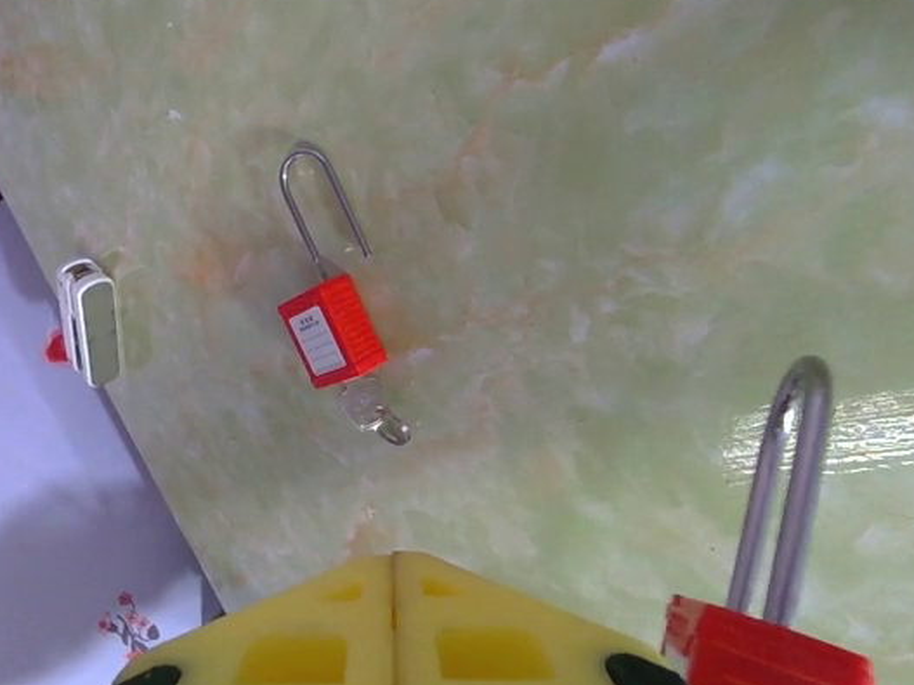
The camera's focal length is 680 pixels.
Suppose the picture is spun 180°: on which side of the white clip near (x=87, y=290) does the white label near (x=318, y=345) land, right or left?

left

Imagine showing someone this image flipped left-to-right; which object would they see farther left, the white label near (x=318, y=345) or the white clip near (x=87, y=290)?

the white label

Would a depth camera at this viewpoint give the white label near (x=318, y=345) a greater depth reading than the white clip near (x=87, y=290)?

no

